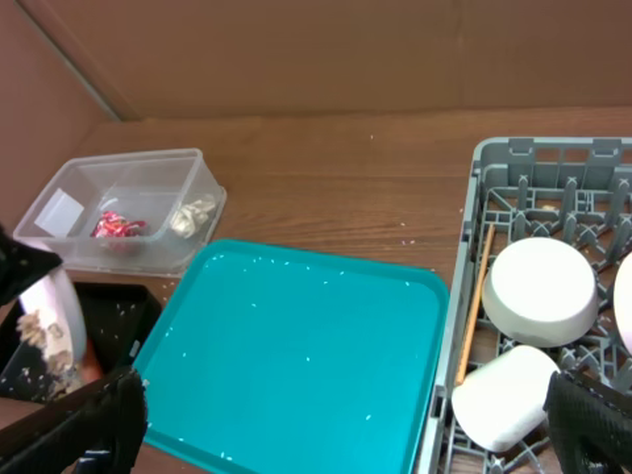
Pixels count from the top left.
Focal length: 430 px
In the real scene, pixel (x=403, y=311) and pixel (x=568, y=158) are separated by 0.296 meters, point to point.
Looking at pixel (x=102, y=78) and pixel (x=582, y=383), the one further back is pixel (x=102, y=78).
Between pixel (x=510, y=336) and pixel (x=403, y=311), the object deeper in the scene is pixel (x=403, y=311).
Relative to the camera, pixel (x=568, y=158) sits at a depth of 0.537 meters.
